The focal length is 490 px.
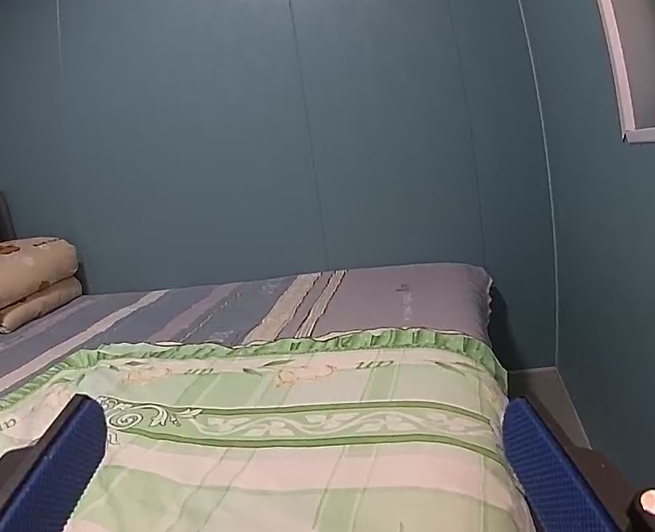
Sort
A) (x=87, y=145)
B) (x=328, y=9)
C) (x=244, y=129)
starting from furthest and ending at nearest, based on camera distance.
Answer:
(x=87, y=145)
(x=244, y=129)
(x=328, y=9)

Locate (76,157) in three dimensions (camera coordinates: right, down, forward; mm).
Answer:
(-1194, -517, 2098)

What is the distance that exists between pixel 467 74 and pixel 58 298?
6.338 feet

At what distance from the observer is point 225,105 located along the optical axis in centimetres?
187.9

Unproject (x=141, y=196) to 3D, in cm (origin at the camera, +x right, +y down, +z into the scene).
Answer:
(-81.8, -30.5, 205.2)

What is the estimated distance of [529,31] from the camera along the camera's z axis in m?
1.519

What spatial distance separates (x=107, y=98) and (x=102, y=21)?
0.389 meters

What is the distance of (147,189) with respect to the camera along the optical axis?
6.681 feet

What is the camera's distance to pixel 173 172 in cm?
199.1

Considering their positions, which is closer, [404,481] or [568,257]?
[404,481]

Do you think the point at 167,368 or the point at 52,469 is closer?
the point at 52,469

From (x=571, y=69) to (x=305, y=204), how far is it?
1092 millimetres

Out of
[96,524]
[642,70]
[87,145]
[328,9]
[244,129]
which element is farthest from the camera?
[87,145]

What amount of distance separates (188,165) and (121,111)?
1.422ft

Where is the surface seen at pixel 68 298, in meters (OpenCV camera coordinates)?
(-1.193, 0.154, 2.055)

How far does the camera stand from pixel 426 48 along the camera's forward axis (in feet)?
5.443

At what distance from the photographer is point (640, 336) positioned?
2.872 ft

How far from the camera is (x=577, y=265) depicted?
54.64 inches

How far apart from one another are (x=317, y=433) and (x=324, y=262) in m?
1.296

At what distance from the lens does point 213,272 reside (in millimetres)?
2043

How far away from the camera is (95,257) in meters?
2.184

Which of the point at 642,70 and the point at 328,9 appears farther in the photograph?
the point at 328,9

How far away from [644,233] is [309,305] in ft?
3.173
